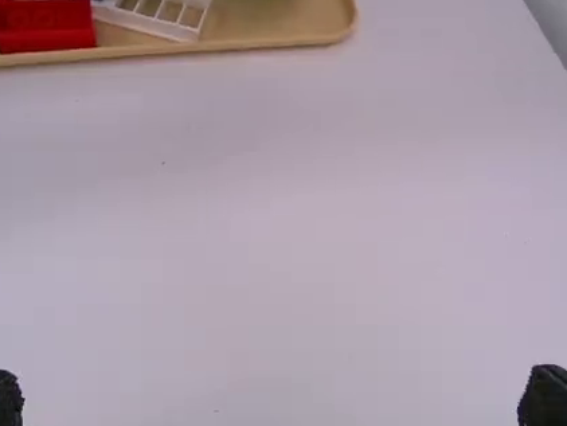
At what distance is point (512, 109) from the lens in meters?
0.42

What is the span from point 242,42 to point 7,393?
34.1 centimetres

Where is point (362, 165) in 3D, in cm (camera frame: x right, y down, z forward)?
(5.5, -3.3, 37.0)

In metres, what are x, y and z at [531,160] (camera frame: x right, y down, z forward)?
(0.187, -0.040, 0.399)

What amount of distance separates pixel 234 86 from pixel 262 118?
0.03 meters

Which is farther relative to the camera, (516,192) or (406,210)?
(516,192)

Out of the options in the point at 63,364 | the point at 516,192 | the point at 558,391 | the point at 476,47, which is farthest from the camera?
the point at 476,47

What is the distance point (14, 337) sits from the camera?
0.919 feet

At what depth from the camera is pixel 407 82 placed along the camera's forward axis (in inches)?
16.29

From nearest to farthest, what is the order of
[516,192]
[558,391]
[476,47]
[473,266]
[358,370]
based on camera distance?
[558,391]
[358,370]
[473,266]
[516,192]
[476,47]

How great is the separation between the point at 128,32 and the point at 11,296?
0.678 ft

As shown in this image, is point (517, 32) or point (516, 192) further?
point (517, 32)

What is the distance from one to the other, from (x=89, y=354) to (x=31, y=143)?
0.14 m

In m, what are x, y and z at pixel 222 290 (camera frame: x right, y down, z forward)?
(-0.036, 0.046, 0.312)

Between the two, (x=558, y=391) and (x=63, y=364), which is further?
(x=63, y=364)

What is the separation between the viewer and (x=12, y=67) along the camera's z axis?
1.171 feet

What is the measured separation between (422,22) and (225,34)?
17.3 centimetres

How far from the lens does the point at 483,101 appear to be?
419 mm

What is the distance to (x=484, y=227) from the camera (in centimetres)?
36.4

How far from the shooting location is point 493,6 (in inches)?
18.76

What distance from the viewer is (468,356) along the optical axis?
31.9cm

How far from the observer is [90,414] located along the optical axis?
27.0cm

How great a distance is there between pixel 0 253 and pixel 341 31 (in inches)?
11.47
